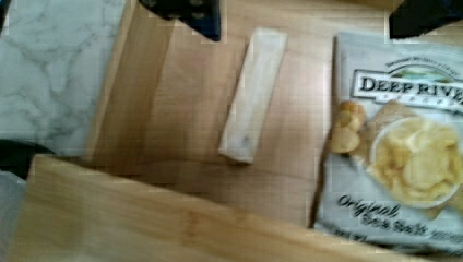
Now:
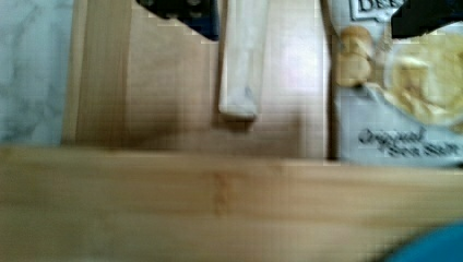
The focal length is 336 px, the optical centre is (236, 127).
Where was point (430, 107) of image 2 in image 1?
[408, 189]
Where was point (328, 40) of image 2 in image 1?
[331, 106]
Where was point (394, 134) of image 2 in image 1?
[369, 206]
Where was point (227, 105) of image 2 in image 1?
[227, 148]
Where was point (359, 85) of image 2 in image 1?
[347, 155]
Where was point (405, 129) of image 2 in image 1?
[380, 203]
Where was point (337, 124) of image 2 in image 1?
[323, 184]
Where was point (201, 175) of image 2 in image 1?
[179, 210]
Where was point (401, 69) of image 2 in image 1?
[387, 149]
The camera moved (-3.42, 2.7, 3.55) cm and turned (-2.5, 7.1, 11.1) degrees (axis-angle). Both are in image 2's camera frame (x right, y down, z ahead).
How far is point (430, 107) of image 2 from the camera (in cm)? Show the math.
Match in image 1: (408, 189)
Lens distortion: small
Corrected for the turn = (408, 189) rotated by (2.5, -7.1, -11.1) degrees = (365, 143)
Disparity in x = 365 - 430 = -65 px
Pixels from centre = 365 - 236 = 129 px
Depth = (focal length * move right - pixels from centre * move ahead) / disparity = (336 * (-3.42) - 129 * 3.55) / (-65) = (-1149.12 - 457.95) / (-65) = -1607.07 / (-65) = 24.7 cm
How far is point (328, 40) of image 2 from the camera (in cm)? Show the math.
Match in image 1: (331, 106)
Lens distortion: small
Corrected for the turn = (331, 106) rotated by (2.5, -7.1, -11.1) degrees = (281, 78)
Disparity in x = 281 - 328 = -47 px
Pixels from centre = 281 - 236 = 45 px
Depth = (focal length * move right - pixels from centre * move ahead) / disparity = (336 * (-3.42) - 45 * 3.55) / (-47) = (-1149.12 - 159.75) / (-47) = -1308.87 / (-47) = 27.8 cm
